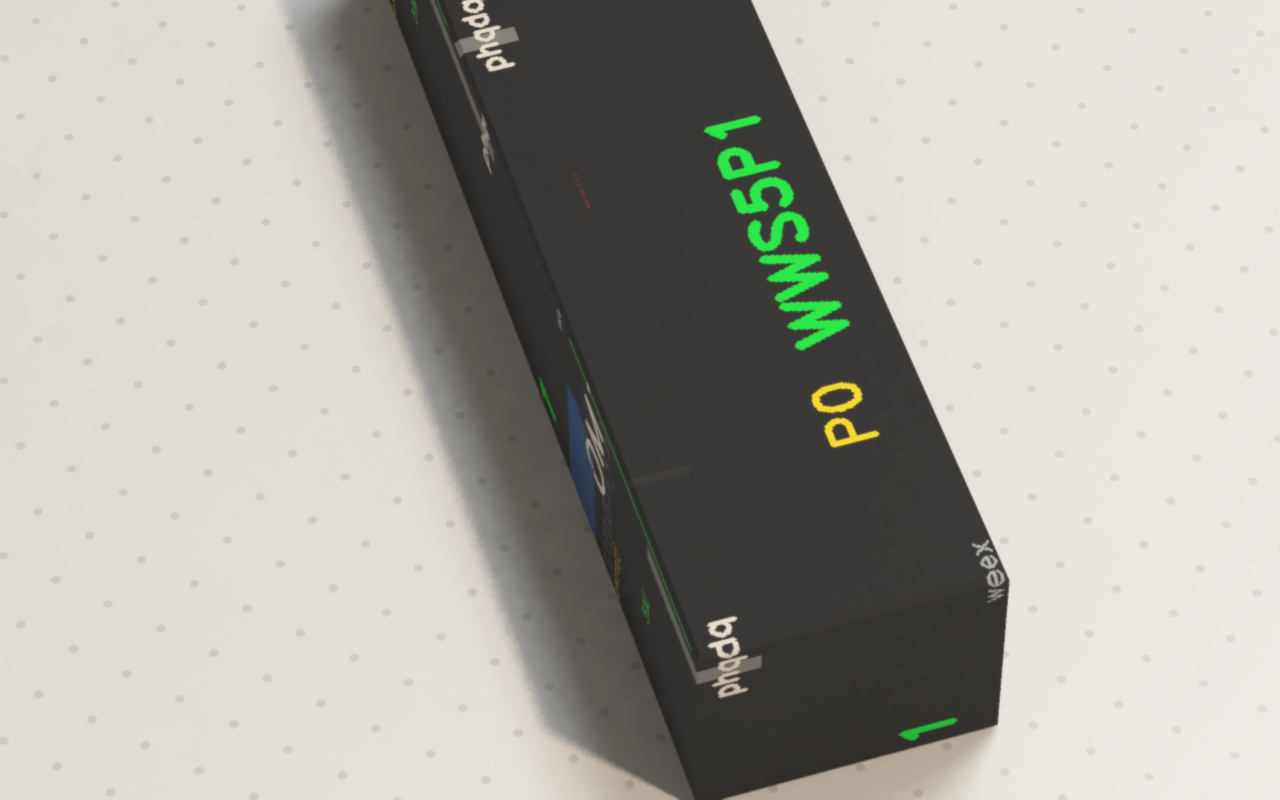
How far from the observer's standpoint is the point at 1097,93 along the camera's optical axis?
33.48 inches

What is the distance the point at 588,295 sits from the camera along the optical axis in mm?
771

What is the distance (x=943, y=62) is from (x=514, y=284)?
0.097 metres

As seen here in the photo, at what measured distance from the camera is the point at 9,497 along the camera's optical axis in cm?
79.9

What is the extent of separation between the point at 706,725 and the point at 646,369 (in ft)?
0.192

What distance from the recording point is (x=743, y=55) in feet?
2.633

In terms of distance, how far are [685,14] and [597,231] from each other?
0.049 m

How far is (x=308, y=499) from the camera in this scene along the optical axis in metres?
0.798

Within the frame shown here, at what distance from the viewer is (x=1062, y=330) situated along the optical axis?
0.818 metres

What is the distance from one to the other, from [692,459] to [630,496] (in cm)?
1.1

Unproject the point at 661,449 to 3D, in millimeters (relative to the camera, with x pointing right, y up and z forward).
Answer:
(3, -8, 752)

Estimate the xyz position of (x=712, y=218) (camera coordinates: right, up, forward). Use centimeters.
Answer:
(1.2, 2.9, 78.1)

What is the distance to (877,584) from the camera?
736mm

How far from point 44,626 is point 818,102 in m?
0.168

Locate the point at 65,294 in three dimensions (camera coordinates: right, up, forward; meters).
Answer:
(-0.097, 0.018, 0.825)

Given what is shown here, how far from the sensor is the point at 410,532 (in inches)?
31.23

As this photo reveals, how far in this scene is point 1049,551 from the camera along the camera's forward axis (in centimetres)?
78.9
